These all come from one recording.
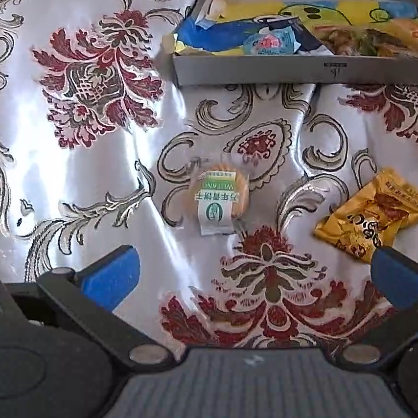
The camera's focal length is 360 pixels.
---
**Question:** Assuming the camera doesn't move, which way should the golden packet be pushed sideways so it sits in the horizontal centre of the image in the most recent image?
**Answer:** left

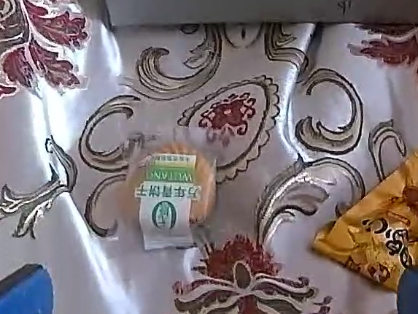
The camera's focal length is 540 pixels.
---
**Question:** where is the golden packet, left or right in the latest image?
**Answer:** right

